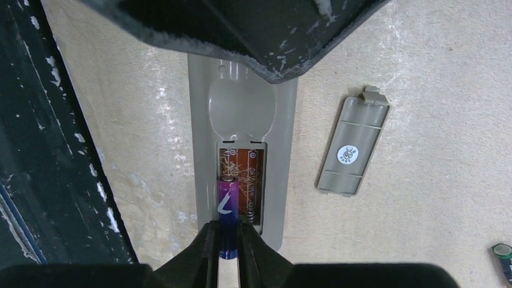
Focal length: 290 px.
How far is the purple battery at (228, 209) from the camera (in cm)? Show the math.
Real size ≈ 4.0 cm
Endpoints: (228, 175), (228, 258)
Apparent size = 258 − 175 = 83 px
Depth = focal length × real size / apparent size = 290 × 4.0 / 83 = 14.0 cm
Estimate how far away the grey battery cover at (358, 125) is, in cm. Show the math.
Real size ≈ 6.1 cm
Endpoints: (337, 192), (372, 86)
Apparent size = √((372 − 337)² + (192 − 86)²) = 112 px
Depth = focal length × real size / apparent size = 290 × 6.1 / 112 = 15.8 cm
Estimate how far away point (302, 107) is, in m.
0.150
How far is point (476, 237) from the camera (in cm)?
18.2
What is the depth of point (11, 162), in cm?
16.8
